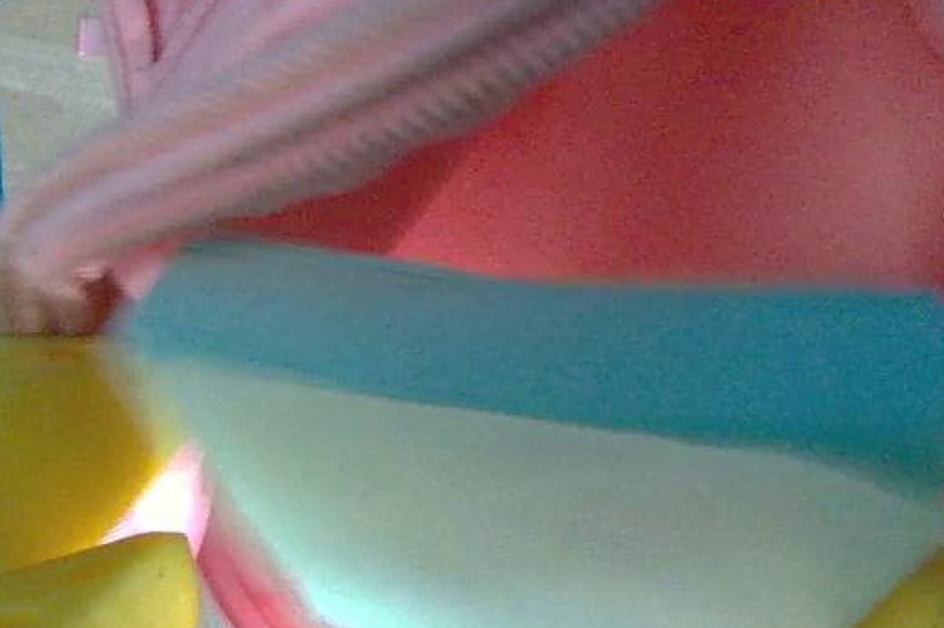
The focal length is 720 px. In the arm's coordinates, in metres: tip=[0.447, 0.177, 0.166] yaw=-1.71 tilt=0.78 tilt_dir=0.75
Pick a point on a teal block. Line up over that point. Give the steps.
Teal block: at (550, 378)
Spot straight below the gripper: (508, 568)
Gap right in the image ≈ 0.020 m
Gap up in the image ≈ 0.028 m
Image right, in the arm's axes = (cos(yaw), sin(yaw)) = (cos(-1.71), sin(-1.71)) = (-0.139, -0.990)
Image up, in the arm's axes = (-sin(yaw), cos(yaw)) = (0.990, -0.139)
Move = gap right * image right + gap up * image up = 0.020 * (-0.139, -0.990) + 0.028 * (0.990, -0.139) = (0.025, -0.024) m
Goal = tip + move = (0.447, 0.177) + (0.025, -0.024) = (0.472, 0.153) m
Length of the move = sqrt(0.025^2 + (-0.024)^2) = 0.035 m
Lined up before the move (within 0.02 m)? 0.035 >= 0.02, so no
